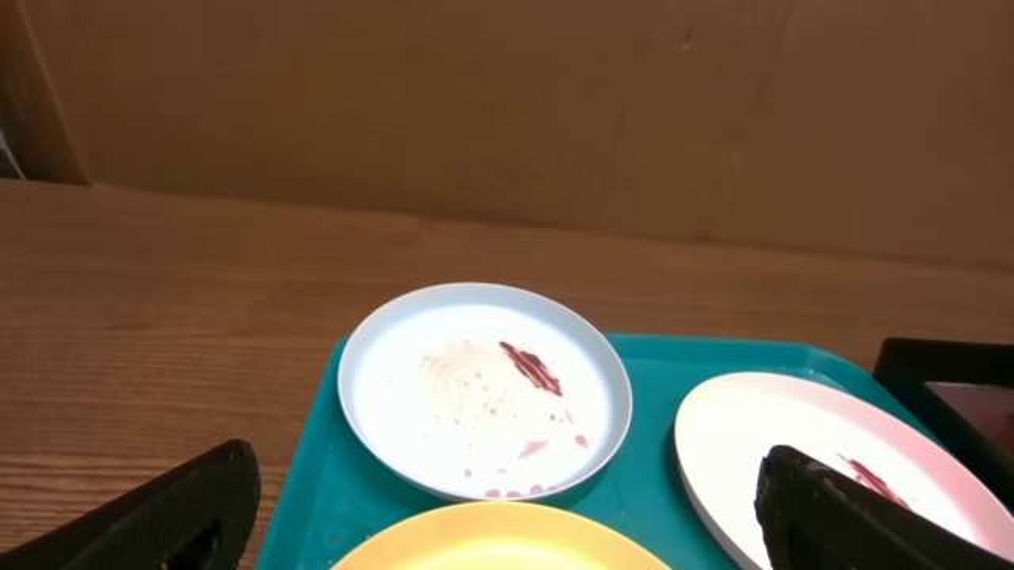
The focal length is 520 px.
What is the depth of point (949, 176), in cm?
60.6
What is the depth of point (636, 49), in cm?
51.5
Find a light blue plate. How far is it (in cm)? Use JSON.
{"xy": [482, 388], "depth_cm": 33.6}
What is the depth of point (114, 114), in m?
0.56
